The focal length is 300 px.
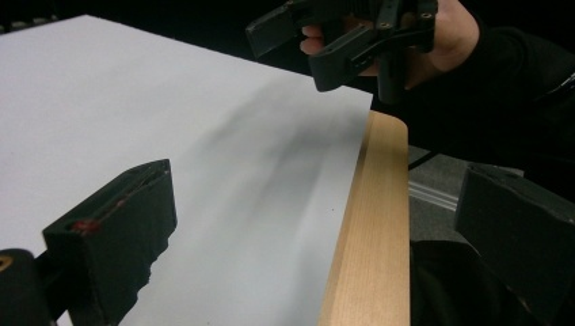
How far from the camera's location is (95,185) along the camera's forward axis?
0.757ft

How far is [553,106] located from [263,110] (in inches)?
11.11

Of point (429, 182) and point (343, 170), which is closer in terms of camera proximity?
point (343, 170)

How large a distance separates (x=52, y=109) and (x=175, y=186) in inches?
6.74

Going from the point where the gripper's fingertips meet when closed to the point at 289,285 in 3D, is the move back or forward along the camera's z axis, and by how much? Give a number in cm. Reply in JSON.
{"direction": "forward", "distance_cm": 8.0}

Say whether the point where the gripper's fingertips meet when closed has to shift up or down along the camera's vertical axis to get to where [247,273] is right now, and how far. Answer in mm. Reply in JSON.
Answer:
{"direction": "down", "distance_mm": 65}

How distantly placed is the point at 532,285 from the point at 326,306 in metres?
0.16

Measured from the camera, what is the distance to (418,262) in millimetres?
242

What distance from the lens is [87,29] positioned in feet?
1.52

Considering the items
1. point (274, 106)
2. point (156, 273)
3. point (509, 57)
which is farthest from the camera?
point (274, 106)

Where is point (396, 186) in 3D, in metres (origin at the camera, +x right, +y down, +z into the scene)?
(0.117, 0.025, 0.315)

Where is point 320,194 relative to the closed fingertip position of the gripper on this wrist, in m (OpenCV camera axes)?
(0.020, 0.021, 0.148)

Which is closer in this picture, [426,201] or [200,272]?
[200,272]

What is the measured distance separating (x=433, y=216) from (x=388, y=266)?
1146 millimetres

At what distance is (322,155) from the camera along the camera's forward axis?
0.31m

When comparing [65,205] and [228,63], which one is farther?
[228,63]

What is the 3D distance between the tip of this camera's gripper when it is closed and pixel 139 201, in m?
0.06

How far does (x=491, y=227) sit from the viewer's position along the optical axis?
2.99 inches

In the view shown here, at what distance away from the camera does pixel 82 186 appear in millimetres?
228

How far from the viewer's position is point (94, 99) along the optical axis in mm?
319

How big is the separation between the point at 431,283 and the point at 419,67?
0.18 metres

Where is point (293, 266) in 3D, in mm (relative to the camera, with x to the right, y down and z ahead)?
(4, 72, 204)

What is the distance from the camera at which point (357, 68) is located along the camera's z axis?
6.66 inches

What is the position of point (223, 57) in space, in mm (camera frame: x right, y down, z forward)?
(-101, -165, 460)

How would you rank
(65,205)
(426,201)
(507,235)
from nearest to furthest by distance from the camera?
(507,235) → (65,205) → (426,201)

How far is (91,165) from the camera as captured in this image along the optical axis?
0.25m
